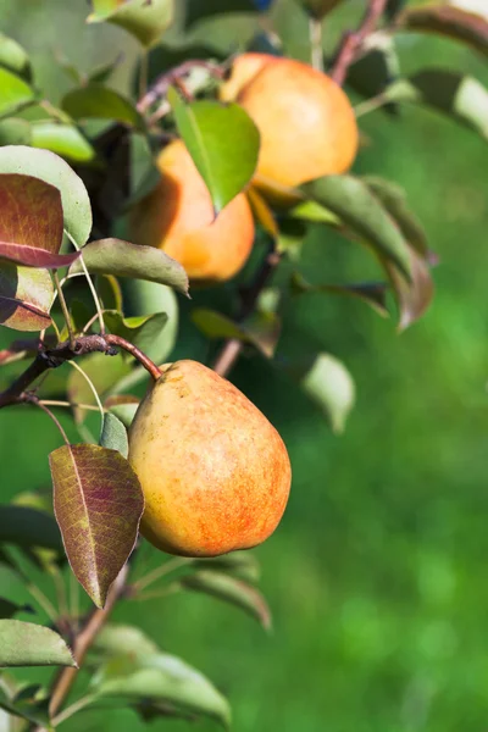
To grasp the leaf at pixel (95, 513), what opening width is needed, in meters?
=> Approximately 0.036 m
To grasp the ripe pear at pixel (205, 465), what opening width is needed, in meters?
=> Approximately 0.062 m
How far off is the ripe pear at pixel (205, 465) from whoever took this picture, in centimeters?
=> Approximately 68.5 cm
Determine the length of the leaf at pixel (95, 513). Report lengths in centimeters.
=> Approximately 6.6 cm
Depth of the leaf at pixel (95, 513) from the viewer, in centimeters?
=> Approximately 68.1 cm
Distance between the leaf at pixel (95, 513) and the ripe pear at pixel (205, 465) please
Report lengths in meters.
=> Approximately 0.050 m
